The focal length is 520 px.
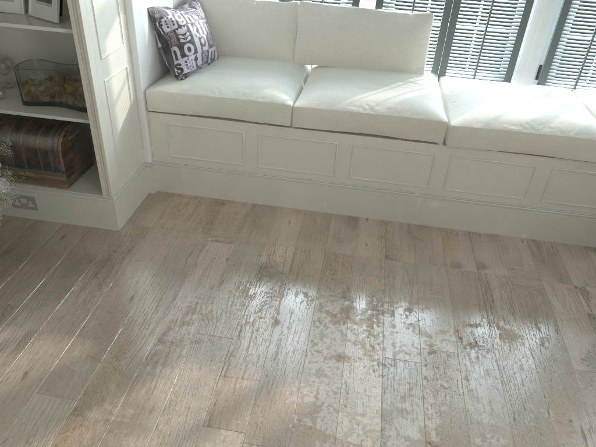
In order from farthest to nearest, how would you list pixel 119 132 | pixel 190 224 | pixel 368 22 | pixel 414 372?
pixel 368 22
pixel 190 224
pixel 119 132
pixel 414 372

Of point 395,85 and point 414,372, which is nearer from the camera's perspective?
point 414,372

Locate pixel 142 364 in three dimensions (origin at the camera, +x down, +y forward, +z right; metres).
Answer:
(0.54, 1.97, -0.59)

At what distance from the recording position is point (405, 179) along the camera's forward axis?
108 inches

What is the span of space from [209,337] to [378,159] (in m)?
1.27

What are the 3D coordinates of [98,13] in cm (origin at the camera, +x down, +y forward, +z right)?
(-90, 222, -86)

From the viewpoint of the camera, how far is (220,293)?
2320mm

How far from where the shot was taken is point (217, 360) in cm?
200

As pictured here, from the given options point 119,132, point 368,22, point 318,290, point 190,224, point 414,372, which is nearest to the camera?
point 414,372

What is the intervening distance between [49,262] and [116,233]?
0.35 m

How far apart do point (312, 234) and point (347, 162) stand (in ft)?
1.39

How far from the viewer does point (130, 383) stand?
1891mm

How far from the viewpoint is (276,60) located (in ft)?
10.1

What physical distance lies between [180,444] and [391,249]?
4.70 ft

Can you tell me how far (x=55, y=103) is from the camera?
2509 mm

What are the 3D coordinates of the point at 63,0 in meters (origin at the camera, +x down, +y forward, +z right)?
(-1.06, 2.46, -1.12)

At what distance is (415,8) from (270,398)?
7.59ft

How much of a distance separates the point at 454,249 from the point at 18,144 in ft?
7.39

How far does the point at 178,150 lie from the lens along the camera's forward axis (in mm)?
2865

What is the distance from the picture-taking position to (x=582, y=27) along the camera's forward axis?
9.50 ft

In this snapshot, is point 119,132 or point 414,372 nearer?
point 414,372

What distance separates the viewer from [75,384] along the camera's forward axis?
6.16 ft

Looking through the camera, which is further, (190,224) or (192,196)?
(192,196)
